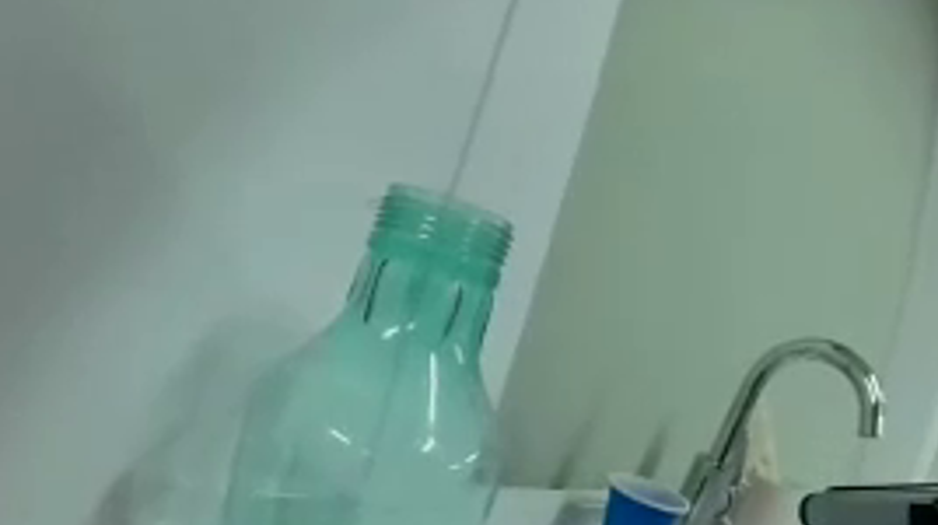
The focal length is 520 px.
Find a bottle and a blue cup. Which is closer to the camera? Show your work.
Bottle: pixel (365, 484), depth: about 20.9 cm
Blue cup: pixel (645, 516), depth: about 41.6 cm
Comparison: 20.9 < 41.6
Closer to the camera: bottle
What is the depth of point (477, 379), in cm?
24.8
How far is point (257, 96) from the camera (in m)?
0.287
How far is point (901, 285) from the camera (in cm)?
127.3
